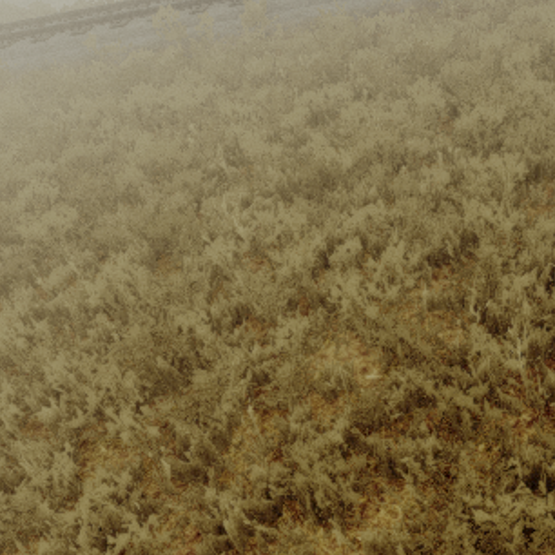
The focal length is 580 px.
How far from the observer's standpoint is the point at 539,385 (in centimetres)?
374

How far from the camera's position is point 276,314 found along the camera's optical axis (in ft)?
17.7

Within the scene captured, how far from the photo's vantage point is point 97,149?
9.29 metres

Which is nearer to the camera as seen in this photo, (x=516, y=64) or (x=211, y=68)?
(x=516, y=64)

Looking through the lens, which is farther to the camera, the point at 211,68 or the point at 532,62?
the point at 211,68

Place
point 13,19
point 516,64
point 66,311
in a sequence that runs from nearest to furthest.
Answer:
point 66,311, point 516,64, point 13,19

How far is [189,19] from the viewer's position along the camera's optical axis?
46.1ft

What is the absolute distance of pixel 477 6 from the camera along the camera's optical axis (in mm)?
11378

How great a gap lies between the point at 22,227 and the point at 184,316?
105 inches

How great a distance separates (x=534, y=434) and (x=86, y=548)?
2965mm

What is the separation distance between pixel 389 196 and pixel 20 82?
31.6ft

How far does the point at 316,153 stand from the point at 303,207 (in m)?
0.86

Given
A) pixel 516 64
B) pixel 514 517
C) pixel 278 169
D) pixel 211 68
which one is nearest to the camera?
pixel 514 517

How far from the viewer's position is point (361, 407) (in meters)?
3.98

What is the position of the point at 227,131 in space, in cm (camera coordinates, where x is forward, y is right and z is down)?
(858, -66, -206)

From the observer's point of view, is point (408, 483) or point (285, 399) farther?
point (285, 399)

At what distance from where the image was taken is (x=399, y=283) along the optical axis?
501 cm

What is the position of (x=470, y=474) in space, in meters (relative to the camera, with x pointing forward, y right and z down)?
(2.98, 1.05, 1.07)

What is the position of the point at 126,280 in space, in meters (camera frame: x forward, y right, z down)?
(5.70, -1.40, 0.05)

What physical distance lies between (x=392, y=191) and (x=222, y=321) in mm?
2629

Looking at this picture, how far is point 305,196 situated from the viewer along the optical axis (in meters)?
7.04

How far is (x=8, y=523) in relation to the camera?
419cm

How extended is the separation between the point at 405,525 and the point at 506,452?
2.59ft
